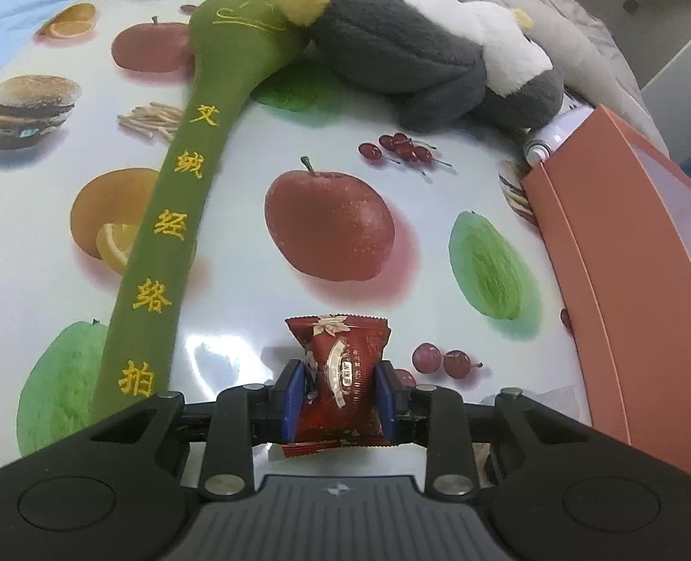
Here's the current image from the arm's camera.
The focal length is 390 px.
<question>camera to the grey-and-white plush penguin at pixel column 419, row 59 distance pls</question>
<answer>25.1 centimeters</answer>
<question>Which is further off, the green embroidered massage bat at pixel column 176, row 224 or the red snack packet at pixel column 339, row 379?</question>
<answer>the green embroidered massage bat</answer>
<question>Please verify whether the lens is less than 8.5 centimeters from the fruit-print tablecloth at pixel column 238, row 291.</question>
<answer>nope</answer>
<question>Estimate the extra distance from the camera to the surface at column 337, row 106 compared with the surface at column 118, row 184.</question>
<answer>10.2 centimeters</answer>
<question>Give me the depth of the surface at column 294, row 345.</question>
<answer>19.2 centimeters</answer>
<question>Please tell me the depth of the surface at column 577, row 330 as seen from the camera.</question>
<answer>27.3 centimeters</answer>
